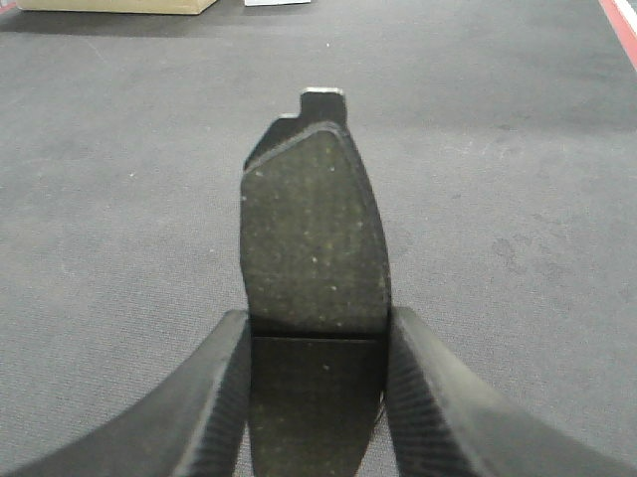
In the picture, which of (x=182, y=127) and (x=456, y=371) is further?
(x=182, y=127)

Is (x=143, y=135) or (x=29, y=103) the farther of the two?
(x=29, y=103)

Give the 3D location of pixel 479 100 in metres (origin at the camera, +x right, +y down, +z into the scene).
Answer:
(0.213, -0.163, 0.658)

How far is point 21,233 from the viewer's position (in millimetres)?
522

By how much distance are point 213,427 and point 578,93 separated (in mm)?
699

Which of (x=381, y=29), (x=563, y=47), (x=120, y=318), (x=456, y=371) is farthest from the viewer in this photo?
(x=381, y=29)

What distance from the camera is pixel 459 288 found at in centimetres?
41.7

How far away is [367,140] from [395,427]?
521mm

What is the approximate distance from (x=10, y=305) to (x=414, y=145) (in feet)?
1.475

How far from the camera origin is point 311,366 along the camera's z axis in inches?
4.63

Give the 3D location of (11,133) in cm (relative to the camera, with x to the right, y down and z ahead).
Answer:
(-42.9, -12.5, 69.0)

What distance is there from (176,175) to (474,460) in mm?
557

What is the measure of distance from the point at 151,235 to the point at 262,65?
0.410 m

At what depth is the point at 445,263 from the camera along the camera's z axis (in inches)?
17.29

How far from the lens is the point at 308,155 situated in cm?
10.6

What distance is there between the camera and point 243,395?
10.9cm

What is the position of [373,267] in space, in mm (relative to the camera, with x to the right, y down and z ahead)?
(12, 10, 112)

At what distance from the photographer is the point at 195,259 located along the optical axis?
0.470 m

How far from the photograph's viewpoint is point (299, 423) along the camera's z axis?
0.403 feet

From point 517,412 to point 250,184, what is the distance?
0.220 feet

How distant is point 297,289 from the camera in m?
0.113

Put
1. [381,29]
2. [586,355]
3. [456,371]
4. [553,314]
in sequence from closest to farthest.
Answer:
[456,371] < [586,355] < [553,314] < [381,29]

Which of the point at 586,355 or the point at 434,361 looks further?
the point at 586,355
